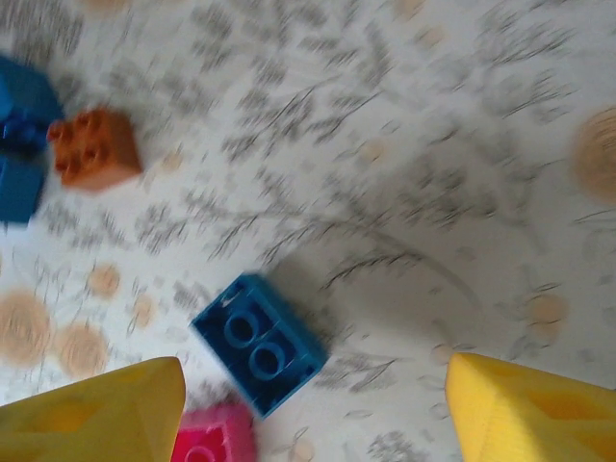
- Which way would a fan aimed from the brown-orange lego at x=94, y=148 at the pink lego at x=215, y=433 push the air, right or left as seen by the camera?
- Right
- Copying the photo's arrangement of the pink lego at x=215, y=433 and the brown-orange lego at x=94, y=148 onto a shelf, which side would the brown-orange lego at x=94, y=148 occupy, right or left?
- Left
